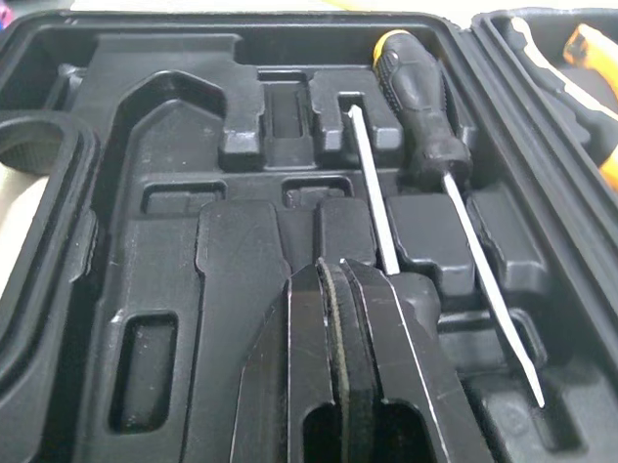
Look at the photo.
Comparing how far the point at 474,83 and the point at 273,367 are from the camera, the nearer is the point at 273,367.
Looking through the camera, the point at 29,428 is about 82 mm away.
The point at 292,350 has a depth from the camera of 64 mm.
Of the point at 224,288 and the point at 395,341, the one nearer the lens is the point at 395,341.
From the lens, the point at 458,356 is about 103 mm away.
Measured point to point, the point at 273,367 and the point at 395,341 are 21 mm apart.
